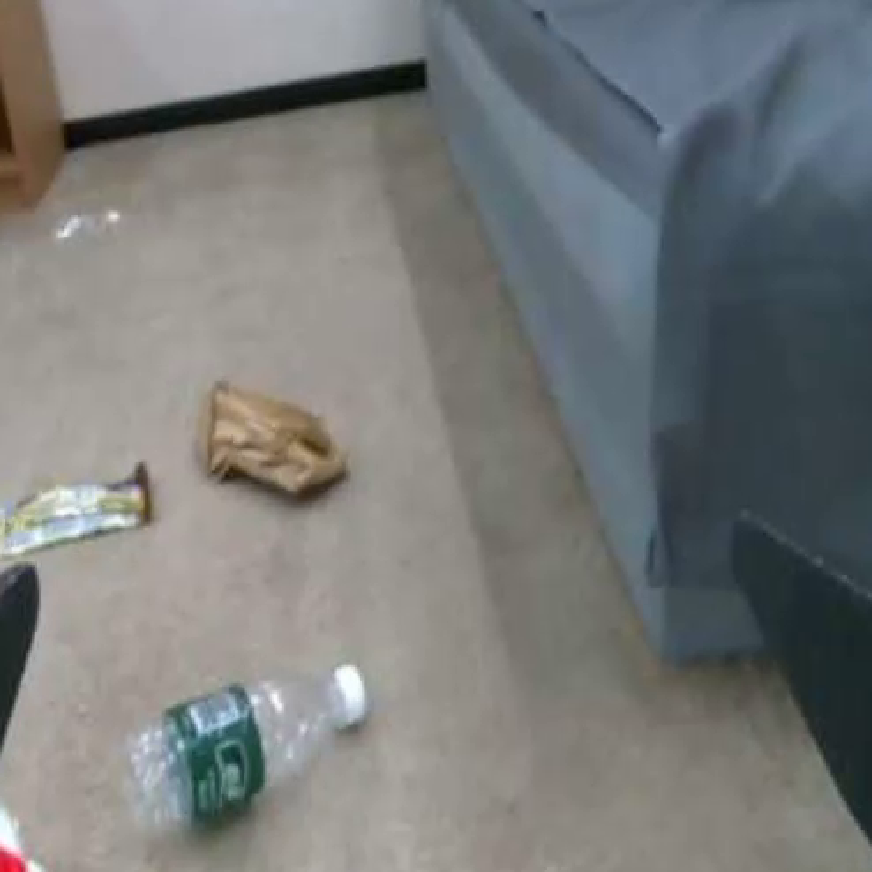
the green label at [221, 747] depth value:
0.575 metres
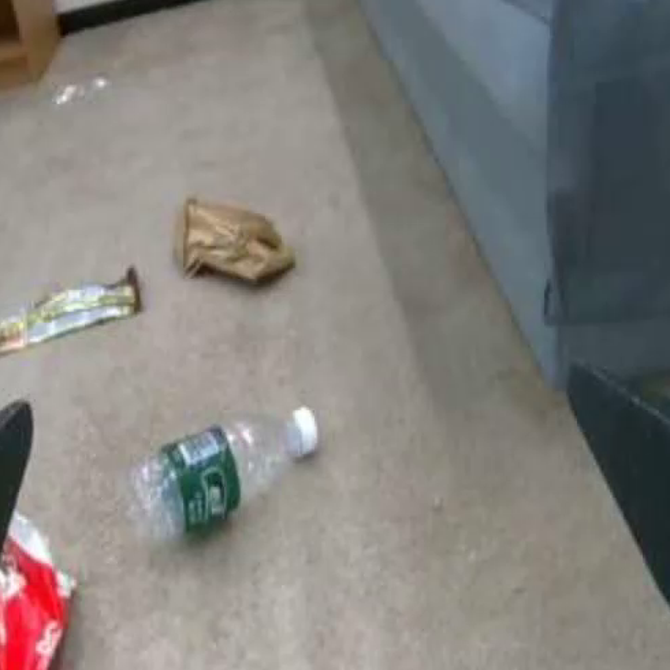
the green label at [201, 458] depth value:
0.565 metres
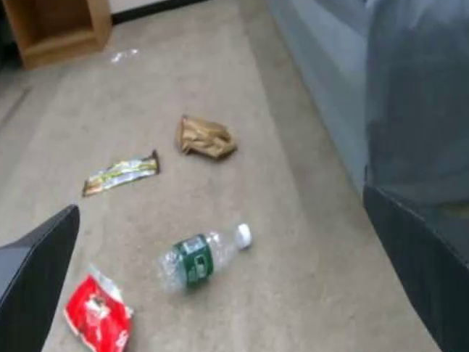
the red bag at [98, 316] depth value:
0.586 metres
